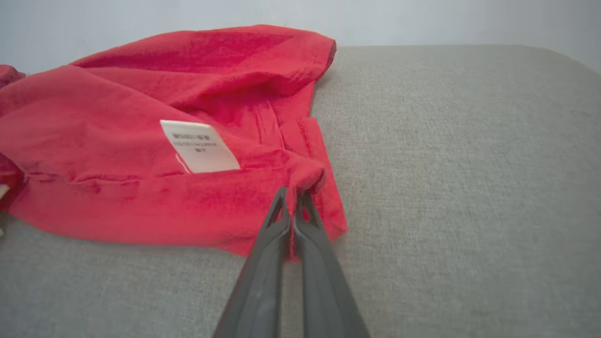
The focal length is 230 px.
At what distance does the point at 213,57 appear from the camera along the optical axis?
245 mm

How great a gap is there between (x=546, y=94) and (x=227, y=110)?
311 millimetres

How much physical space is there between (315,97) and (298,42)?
0.064 m

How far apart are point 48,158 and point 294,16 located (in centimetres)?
51.8

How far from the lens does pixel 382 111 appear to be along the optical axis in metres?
0.207

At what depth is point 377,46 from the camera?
34.5 cm

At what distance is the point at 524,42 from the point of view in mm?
454

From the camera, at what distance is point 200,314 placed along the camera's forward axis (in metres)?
0.121

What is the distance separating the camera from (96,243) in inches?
6.09

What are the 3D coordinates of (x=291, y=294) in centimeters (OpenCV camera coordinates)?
(-0.5, 5.3, 11.5)

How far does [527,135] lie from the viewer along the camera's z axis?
0.578 feet

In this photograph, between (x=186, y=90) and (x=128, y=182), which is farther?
(x=186, y=90)

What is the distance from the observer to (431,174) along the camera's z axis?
0.520 feet

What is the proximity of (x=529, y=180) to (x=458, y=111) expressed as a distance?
0.273 feet

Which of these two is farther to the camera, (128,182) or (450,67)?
(450,67)

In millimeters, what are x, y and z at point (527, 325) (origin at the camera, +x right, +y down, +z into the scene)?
(107, 65, 103)

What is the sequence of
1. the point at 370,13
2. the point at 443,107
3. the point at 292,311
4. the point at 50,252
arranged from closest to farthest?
the point at 292,311 → the point at 50,252 → the point at 443,107 → the point at 370,13
